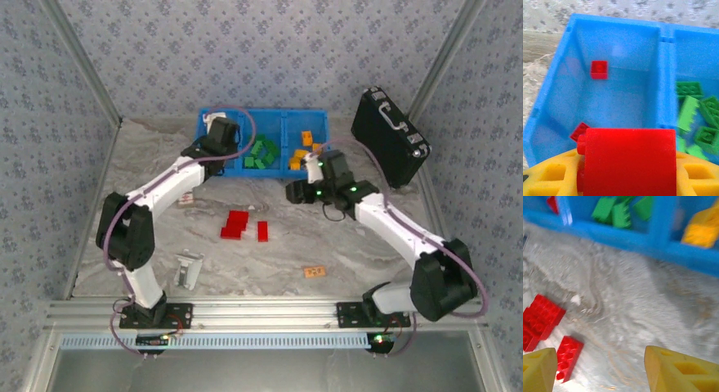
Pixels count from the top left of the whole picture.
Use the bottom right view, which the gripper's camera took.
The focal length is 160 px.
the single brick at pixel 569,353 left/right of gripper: left
